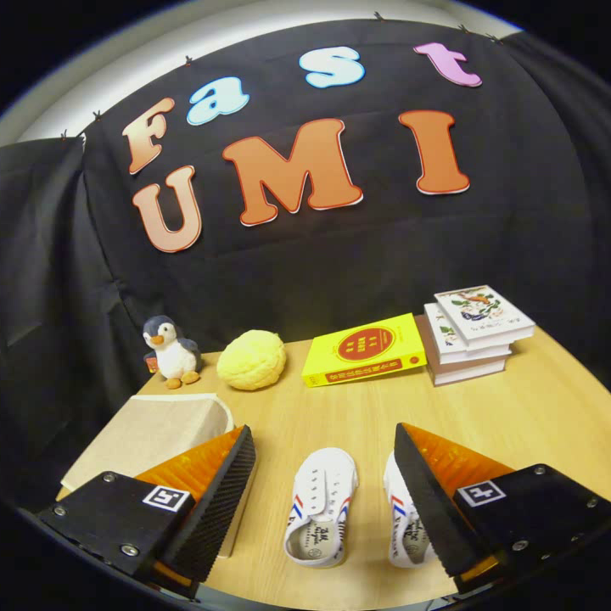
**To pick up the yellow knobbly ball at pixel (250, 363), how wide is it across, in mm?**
157

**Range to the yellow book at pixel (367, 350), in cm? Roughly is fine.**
58

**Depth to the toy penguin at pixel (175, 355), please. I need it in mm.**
704

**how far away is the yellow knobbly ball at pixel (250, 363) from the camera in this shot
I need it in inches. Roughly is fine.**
23

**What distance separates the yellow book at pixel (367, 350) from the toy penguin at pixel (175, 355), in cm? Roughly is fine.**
53

